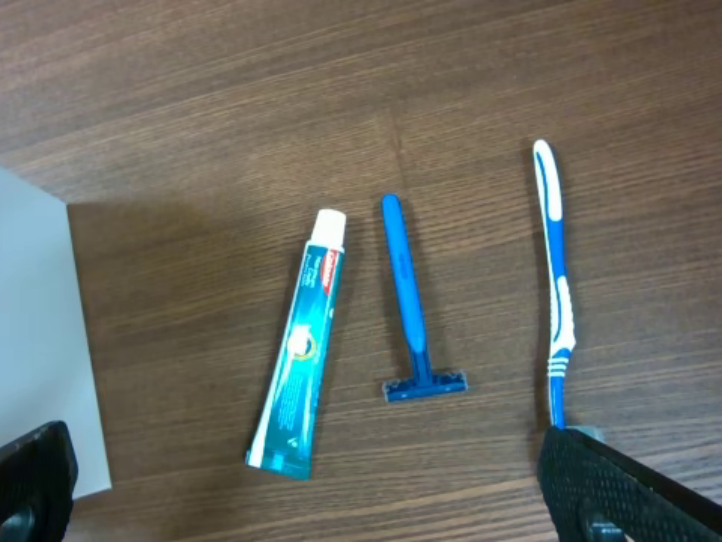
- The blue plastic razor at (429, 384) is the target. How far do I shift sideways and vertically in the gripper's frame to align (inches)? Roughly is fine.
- 2 inches to the right and 3 inches down
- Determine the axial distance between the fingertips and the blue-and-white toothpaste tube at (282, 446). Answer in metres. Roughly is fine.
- 0.12 metres
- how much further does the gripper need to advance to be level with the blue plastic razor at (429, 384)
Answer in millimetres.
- 129 millimetres
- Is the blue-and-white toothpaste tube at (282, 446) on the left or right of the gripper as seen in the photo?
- left
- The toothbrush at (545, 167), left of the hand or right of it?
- right
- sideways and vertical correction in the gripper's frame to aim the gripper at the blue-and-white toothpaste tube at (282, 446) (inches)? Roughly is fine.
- 1 inch to the left and 5 inches down
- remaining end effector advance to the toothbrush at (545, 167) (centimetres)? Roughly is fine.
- 19 centimetres
